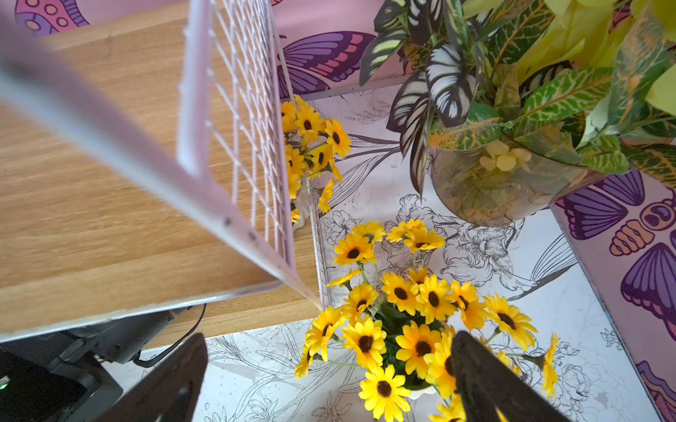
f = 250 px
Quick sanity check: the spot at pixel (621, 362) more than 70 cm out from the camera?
No

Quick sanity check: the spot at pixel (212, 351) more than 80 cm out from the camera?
No

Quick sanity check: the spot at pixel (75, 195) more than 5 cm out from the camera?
Yes

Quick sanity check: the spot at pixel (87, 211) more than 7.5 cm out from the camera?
Yes

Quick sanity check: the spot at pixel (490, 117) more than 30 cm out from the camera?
No

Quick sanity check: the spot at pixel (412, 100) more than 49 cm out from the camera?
No

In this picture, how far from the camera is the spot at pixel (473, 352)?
8.5 cm.

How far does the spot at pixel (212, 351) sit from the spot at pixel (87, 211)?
They're about 26.1 cm apart.

